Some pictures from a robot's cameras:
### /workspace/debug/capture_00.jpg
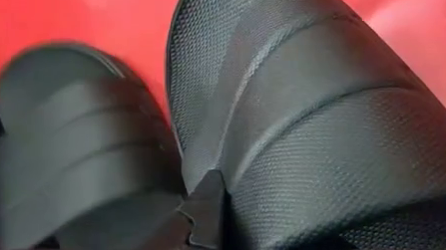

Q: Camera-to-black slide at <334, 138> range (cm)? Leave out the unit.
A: 7.4
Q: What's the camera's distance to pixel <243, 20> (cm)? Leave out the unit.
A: 10.9
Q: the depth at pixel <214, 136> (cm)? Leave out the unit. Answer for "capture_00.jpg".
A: 11.4
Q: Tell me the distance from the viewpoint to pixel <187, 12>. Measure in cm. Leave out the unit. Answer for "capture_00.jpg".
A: 12.4
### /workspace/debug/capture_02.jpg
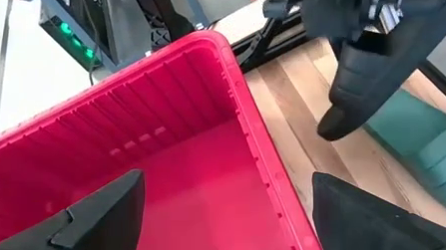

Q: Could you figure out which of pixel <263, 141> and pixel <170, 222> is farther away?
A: pixel <170, 222>
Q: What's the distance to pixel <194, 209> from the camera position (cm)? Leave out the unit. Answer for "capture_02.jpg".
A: 54.0
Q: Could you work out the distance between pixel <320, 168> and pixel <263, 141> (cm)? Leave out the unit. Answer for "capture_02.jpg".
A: 21.5
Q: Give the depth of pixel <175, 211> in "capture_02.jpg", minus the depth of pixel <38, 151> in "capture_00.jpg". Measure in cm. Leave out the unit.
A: 37.4
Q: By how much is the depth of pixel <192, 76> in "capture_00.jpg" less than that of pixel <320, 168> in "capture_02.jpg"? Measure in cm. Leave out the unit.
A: 38.6
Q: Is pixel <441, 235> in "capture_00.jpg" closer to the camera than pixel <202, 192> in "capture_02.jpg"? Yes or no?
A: Yes
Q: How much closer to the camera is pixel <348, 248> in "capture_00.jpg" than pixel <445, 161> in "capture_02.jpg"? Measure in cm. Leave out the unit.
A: 35.5
